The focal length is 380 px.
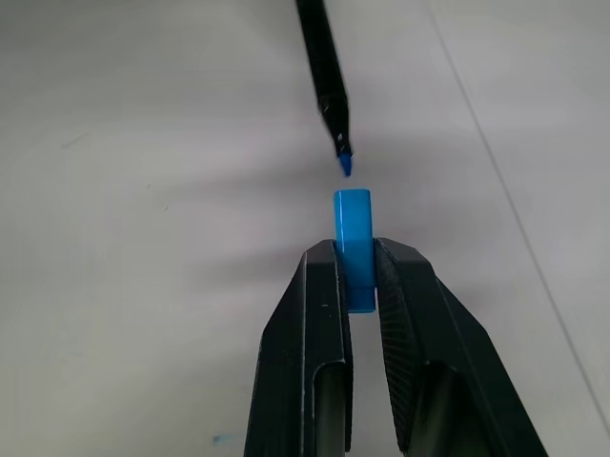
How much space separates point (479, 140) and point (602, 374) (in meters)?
0.17

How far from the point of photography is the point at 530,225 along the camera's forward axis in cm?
25.1

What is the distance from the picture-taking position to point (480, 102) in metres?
0.28

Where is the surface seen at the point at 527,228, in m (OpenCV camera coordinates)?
(0.152, 0.001, 0.249)

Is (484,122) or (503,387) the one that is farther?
(484,122)

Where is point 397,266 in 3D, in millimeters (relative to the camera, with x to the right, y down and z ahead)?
(20, 8, 77)

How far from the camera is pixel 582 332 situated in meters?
0.23

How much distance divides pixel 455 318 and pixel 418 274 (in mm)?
11

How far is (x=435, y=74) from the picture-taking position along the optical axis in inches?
10.97

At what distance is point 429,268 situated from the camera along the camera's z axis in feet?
0.25

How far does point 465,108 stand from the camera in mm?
275

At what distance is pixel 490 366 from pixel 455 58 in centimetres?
29.4

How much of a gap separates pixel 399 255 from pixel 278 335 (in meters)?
0.03

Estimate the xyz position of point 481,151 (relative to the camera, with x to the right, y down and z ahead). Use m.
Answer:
(0.128, -0.054, 0.263)

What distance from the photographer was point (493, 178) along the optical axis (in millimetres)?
257

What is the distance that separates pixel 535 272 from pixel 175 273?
21.7 centimetres

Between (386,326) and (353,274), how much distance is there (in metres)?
0.02

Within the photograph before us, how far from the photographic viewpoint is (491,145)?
0.882 feet

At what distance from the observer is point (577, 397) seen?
214 mm

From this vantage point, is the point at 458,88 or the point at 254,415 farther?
the point at 458,88
